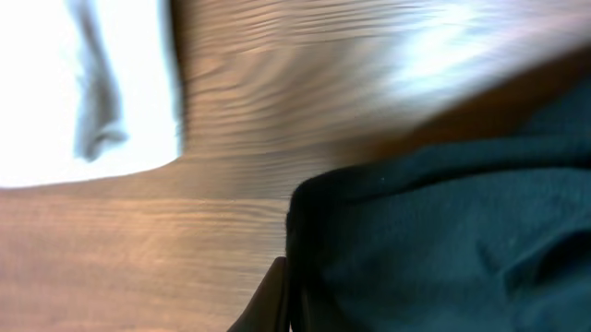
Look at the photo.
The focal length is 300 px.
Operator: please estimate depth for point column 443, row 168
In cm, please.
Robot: 22.3cm
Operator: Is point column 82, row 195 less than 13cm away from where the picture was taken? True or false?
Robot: False
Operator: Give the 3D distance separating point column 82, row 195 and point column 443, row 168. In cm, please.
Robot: 34.3cm
